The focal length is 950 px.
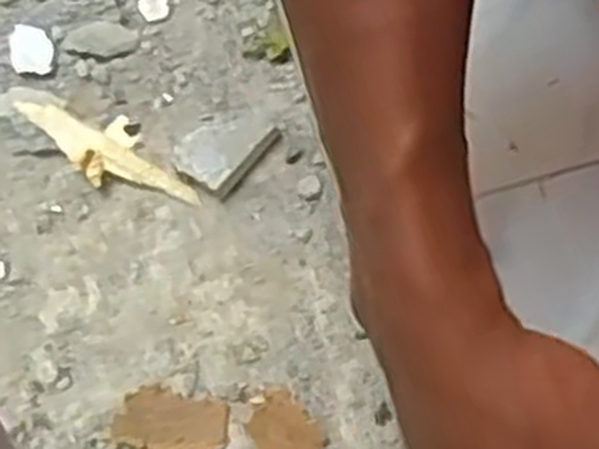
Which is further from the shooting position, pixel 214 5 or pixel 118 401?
pixel 214 5

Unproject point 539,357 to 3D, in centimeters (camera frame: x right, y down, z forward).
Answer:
(7.0, 3.9, 27.1)

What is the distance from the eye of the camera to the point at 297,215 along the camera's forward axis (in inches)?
18.62

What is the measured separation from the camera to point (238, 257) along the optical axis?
1.529 ft

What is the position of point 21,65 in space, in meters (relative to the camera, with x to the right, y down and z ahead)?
(-0.138, -0.079, 0.500)

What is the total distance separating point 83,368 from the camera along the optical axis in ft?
1.478

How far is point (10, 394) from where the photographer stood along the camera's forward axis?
17.66 inches

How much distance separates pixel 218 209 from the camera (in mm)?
476

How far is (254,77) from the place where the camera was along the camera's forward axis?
501 mm

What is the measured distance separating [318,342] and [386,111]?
0.218 metres

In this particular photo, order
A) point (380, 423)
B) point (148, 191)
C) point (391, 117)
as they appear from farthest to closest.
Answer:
point (148, 191) → point (380, 423) → point (391, 117)

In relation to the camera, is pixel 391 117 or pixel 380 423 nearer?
pixel 391 117

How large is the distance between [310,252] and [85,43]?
16.0 centimetres

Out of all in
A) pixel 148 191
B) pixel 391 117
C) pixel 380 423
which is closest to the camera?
pixel 391 117

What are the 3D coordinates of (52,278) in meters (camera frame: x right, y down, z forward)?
(-0.116, 0.026, 0.465)

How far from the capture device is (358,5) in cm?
24.9

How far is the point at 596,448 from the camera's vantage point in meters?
0.266

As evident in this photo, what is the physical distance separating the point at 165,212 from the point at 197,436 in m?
0.112

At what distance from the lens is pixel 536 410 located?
0.871 feet

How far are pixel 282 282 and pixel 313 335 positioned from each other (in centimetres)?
3.0

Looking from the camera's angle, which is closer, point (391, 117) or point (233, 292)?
point (391, 117)

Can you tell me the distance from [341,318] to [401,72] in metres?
0.221

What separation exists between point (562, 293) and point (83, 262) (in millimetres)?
229
